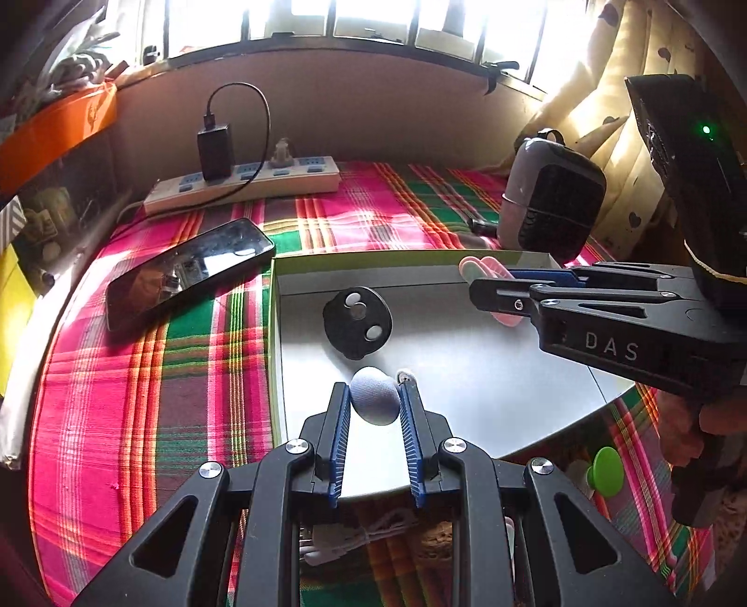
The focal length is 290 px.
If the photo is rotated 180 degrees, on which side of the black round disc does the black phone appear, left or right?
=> right
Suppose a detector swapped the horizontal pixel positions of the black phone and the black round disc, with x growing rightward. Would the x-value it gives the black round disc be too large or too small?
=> too small
